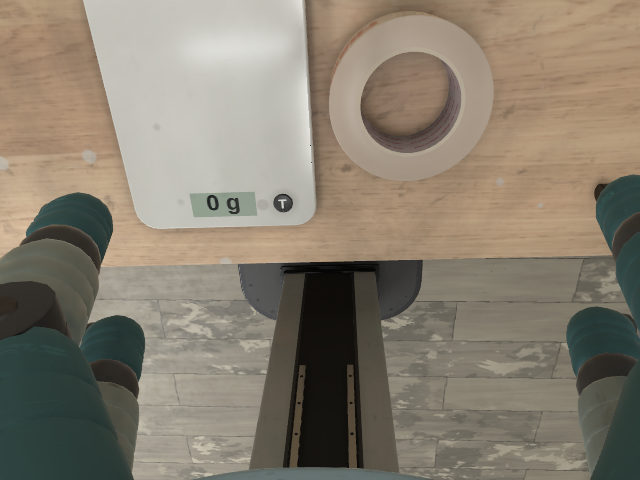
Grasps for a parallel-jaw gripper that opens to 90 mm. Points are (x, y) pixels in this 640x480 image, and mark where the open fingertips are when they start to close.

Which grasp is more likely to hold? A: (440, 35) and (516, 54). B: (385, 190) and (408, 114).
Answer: B

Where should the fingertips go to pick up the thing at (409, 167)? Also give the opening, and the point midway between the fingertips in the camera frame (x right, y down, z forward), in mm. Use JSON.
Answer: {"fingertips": [[423, 107], [497, 117]], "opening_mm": 61, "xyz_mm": [116, -105, 401]}

